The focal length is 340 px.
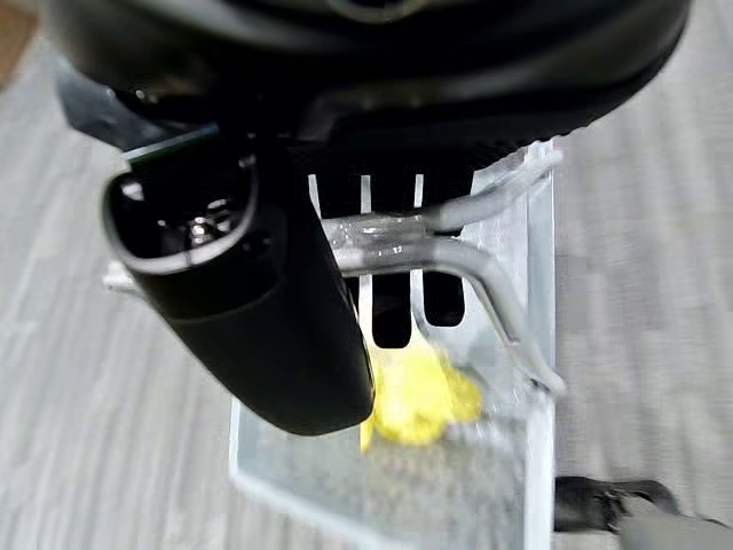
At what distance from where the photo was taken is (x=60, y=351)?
3.445ft

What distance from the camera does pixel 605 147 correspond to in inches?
25.59

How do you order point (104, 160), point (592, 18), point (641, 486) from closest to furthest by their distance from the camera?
point (592, 18)
point (641, 486)
point (104, 160)

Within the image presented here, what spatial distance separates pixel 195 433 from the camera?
806 mm

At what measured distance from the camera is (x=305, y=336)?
2.59 inches

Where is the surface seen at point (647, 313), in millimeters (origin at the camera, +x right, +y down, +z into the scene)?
(446, 44, 547)

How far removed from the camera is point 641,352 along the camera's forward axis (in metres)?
0.534

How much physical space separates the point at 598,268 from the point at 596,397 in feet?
0.697

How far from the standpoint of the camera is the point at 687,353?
1.689ft

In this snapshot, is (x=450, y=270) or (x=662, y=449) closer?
(x=450, y=270)

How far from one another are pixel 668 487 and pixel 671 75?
2.376 feet

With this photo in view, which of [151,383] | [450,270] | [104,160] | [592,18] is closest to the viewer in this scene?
[592,18]

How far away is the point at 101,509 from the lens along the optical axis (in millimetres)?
833

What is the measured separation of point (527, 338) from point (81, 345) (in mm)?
1274

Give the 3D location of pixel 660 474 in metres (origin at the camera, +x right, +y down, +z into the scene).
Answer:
(0.417, 0.269, 0.485)

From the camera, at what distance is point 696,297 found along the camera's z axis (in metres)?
0.532

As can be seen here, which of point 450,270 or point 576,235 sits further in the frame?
point 576,235

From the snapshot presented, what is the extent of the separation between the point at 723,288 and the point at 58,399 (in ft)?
5.051

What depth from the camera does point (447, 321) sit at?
12.2 cm

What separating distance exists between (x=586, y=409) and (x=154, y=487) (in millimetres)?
920

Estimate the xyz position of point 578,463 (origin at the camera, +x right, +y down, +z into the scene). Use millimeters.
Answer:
(322, 269, 522)

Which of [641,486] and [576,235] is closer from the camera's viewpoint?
[641,486]

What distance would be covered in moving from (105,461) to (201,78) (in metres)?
1.143
